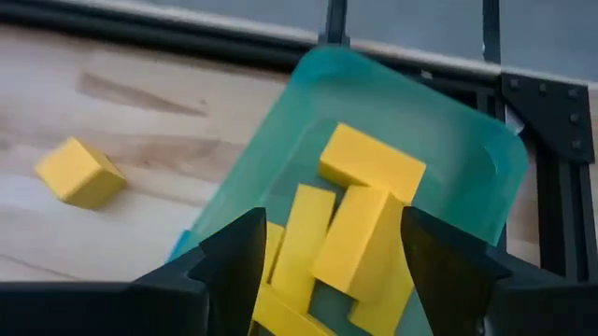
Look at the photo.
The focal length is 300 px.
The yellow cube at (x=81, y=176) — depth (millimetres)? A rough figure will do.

179 mm

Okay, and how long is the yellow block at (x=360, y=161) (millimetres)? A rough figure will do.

59 mm

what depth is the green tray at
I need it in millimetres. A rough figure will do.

189 mm

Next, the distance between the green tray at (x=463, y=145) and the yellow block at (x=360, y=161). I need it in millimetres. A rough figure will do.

68 mm

